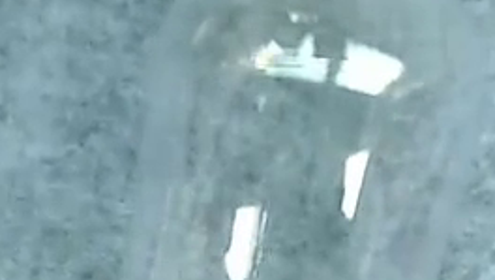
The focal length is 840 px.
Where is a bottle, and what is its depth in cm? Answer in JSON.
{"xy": [314, 72], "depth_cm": 11.3}
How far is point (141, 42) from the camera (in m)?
0.121
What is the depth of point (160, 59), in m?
0.121
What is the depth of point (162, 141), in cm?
12.5
